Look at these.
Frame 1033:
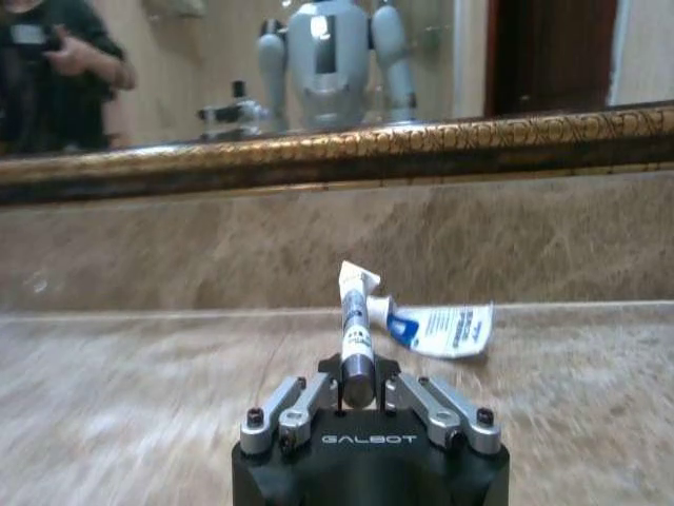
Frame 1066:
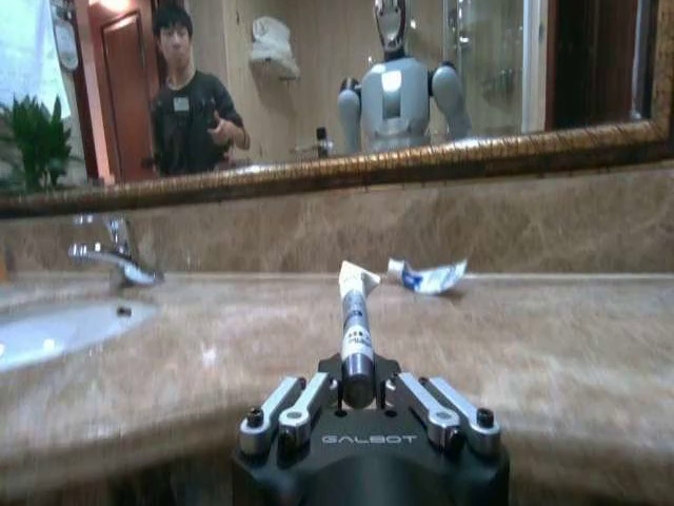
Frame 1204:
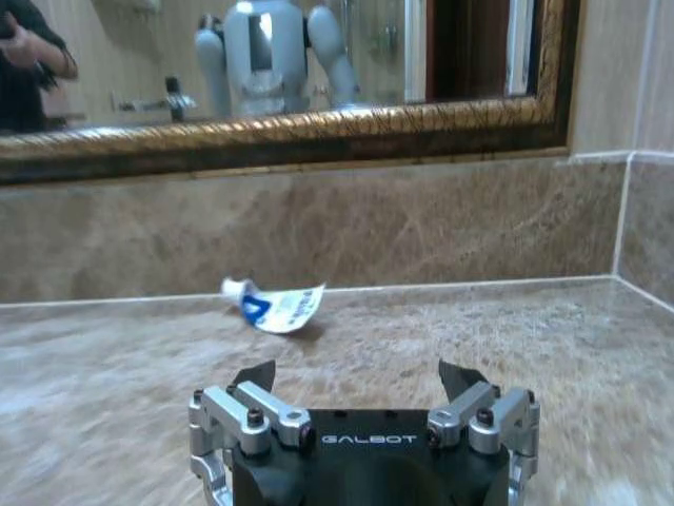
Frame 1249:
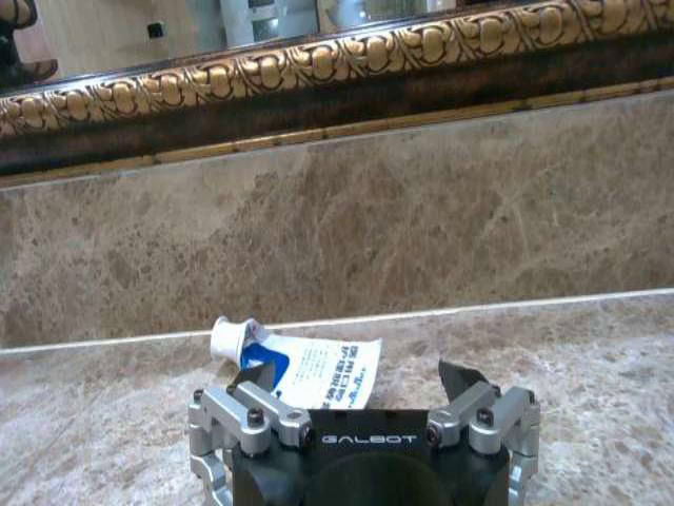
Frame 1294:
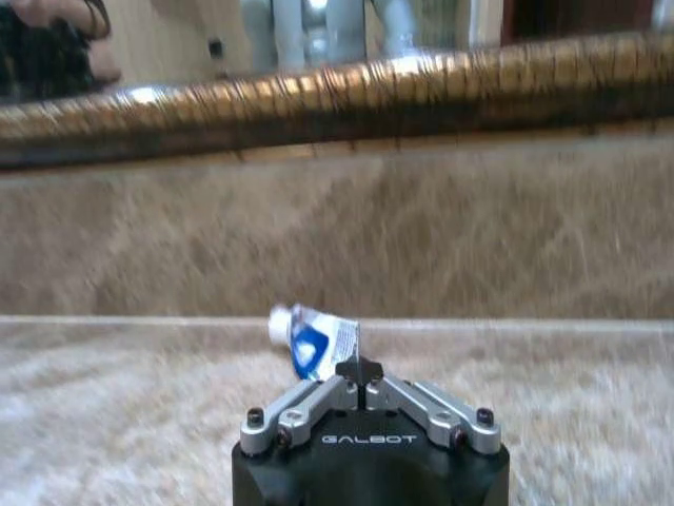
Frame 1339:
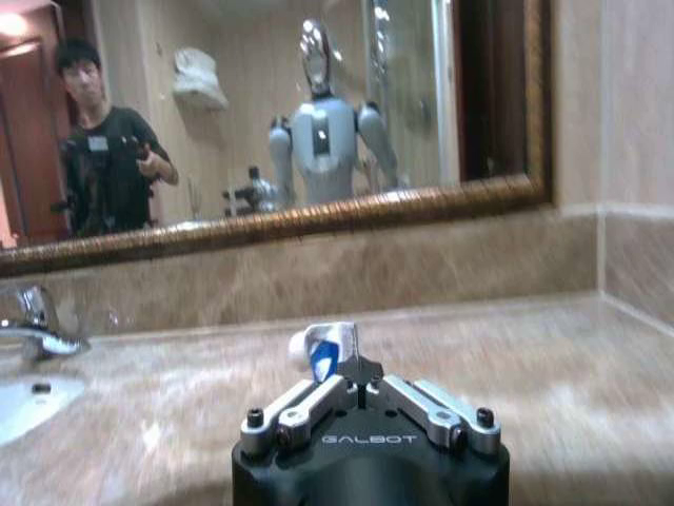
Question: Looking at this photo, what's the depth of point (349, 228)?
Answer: roughly 68.7 cm

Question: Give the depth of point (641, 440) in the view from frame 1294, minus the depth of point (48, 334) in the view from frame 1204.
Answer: -21.1 cm

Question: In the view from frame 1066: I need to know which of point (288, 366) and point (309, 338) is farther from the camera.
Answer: point (309, 338)

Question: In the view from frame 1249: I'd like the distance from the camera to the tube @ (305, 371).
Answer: roughly 24.9 cm

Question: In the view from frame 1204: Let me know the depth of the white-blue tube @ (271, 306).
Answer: roughly 42.1 cm

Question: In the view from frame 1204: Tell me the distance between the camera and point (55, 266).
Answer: roughly 49.0 cm

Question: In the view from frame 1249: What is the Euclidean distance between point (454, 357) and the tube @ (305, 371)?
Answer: roughly 11.2 cm

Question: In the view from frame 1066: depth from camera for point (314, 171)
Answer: roughly 68.4 cm

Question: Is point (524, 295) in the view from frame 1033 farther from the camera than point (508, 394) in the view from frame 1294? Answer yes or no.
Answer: yes

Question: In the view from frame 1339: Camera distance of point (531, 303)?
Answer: roughly 64.0 cm

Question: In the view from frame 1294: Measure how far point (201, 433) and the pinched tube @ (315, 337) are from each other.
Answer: roughly 9.9 cm

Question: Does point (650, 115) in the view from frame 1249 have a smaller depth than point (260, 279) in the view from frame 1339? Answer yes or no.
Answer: yes

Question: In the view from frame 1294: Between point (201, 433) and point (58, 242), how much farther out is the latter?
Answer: roughly 13.6 cm

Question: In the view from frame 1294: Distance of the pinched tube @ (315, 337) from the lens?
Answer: roughly 28.4 cm

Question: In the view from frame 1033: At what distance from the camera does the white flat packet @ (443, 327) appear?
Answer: roughly 38.1 cm

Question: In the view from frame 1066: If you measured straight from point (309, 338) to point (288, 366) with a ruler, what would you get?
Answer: roughly 6.3 cm

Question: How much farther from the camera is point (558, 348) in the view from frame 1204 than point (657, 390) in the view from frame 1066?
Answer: 4.6 cm

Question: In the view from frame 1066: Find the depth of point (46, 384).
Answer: roughly 38.5 cm

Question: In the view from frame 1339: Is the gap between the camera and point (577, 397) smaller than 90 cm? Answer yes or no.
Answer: yes

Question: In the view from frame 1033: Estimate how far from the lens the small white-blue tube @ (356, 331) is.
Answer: roughly 22.6 cm

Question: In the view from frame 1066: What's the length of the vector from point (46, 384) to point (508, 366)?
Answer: roughly 49.9 cm

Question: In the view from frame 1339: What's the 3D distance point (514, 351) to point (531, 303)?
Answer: roughly 19.3 cm

